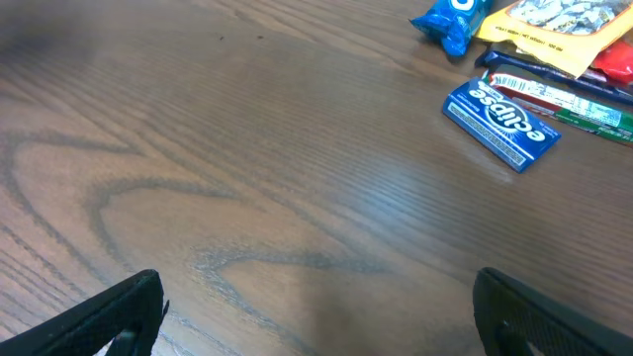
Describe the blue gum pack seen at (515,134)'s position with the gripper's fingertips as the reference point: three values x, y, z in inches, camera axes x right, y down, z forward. [5.6, -2.5, 5.1]
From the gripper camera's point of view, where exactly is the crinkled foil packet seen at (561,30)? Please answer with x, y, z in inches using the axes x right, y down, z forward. [8.2, -4.9, 10.6]
